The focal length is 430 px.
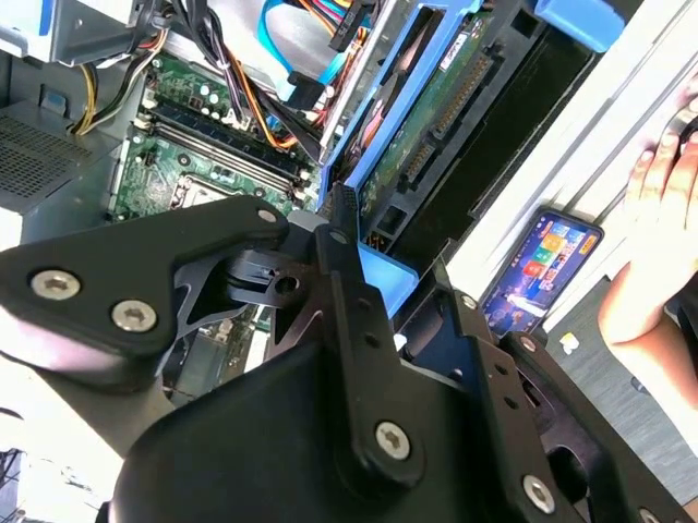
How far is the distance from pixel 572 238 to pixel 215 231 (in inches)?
17.65

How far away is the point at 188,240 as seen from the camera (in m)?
0.087

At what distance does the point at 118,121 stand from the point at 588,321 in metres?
1.689

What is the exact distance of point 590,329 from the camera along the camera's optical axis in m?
1.628

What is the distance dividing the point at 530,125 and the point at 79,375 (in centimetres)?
11.5

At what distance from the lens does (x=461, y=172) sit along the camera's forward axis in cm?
12.3

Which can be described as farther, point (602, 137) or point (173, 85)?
point (602, 137)

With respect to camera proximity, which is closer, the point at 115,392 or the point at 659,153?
the point at 115,392

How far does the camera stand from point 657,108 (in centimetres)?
39.5

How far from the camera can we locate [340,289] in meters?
0.093

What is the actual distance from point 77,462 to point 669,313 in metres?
0.637

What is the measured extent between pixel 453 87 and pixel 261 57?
11.92 inches

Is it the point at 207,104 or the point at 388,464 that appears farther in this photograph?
the point at 207,104

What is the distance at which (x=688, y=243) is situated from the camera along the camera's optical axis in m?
0.406

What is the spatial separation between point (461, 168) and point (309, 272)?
53mm

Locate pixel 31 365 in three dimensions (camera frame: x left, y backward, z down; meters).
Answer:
(0.046, -0.062, 0.015)

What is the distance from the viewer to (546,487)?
0.069m

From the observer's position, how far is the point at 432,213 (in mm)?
129

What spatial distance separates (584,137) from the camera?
410 mm

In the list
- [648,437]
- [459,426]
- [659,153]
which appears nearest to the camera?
[459,426]

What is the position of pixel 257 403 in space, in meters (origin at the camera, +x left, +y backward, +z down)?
(0.014, -0.067, 0.023)

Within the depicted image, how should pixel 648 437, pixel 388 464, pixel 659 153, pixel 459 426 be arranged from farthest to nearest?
pixel 648 437, pixel 659 153, pixel 459 426, pixel 388 464

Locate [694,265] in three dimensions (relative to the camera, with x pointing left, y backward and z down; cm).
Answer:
(-34.8, -42.8, 0.6)
